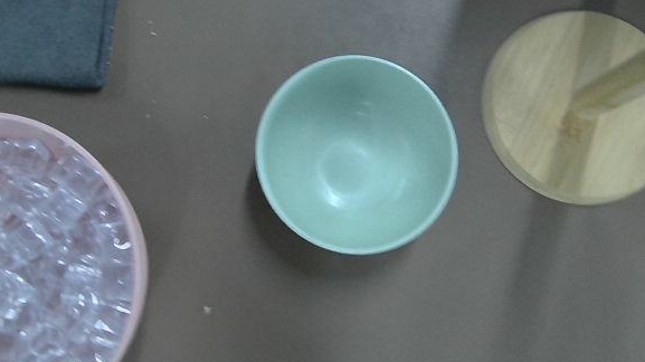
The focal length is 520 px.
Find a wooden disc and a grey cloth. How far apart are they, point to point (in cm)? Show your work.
Wooden disc: at (600, 164), depth ≈ 38.7 cm
Grey cloth: at (34, 25), depth ≈ 41.5 cm
Offset across the image ≈ 45.4 cm
Depth offset = 41.5 - 38.7 = 2.8 cm
Total distance = sqrt(offset across the image^2 + depth offset^2) = sqrt(45.4^2 + 2.8^2) = 45.5 cm
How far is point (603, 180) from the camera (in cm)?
38.6
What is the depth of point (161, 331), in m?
0.390
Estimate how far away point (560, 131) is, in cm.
39.0
